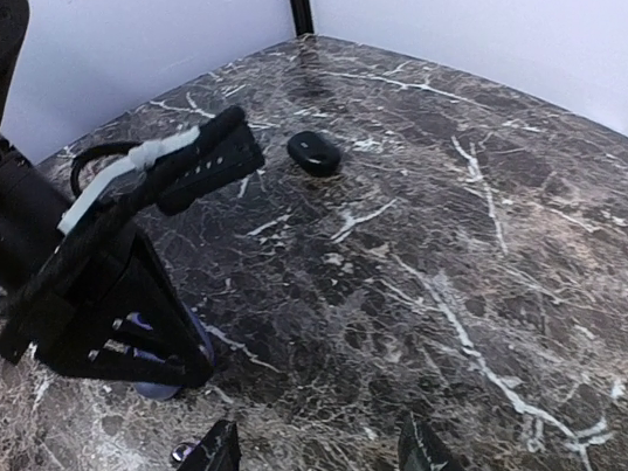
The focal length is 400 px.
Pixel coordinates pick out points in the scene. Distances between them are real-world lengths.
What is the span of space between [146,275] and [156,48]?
60.8 centimetres

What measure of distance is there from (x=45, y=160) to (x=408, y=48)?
626mm

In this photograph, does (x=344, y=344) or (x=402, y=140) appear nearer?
(x=344, y=344)

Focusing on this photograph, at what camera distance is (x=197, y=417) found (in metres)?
0.224

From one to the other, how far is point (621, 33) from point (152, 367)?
21.82 inches

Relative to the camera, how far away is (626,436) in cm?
16.6

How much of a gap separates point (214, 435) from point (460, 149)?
0.373 m

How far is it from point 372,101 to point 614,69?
0.316m

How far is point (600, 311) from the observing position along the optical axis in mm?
229

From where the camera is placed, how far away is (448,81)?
1.651ft

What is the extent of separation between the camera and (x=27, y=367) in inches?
10.28

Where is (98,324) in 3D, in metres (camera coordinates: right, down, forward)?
(-0.093, 0.038, 0.153)

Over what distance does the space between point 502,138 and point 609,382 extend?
27.8 cm

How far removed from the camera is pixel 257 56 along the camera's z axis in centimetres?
67.6

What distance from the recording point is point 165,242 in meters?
0.346

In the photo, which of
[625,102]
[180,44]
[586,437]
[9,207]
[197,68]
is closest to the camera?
[9,207]

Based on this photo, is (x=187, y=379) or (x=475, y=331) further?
(x=475, y=331)

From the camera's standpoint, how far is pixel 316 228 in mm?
330

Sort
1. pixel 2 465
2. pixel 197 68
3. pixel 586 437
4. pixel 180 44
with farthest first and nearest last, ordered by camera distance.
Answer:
pixel 197 68 → pixel 180 44 → pixel 2 465 → pixel 586 437

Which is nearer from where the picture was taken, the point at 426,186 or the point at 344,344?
the point at 344,344

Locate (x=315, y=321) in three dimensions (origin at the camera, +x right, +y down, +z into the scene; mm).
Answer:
(1, 58, 265)

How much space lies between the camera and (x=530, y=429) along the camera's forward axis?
0.187 meters

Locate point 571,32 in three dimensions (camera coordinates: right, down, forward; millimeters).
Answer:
(320, -254, 384)
